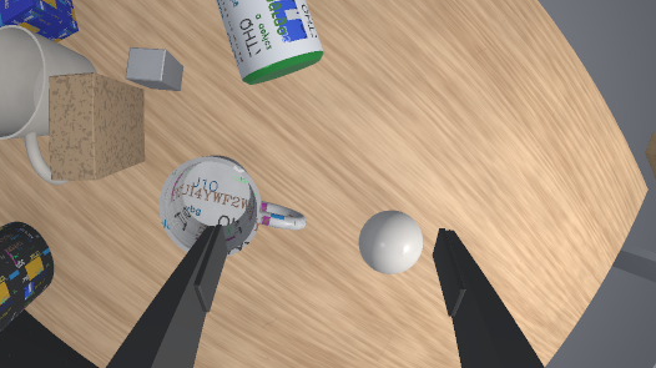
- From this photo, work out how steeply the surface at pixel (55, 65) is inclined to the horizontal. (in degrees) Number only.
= 90
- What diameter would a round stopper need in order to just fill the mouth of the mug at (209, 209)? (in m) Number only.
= 0.066
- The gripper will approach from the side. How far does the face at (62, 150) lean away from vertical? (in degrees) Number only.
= 90
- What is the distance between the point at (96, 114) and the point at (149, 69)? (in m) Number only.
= 0.050
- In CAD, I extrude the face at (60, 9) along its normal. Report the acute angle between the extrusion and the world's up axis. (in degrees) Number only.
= 90
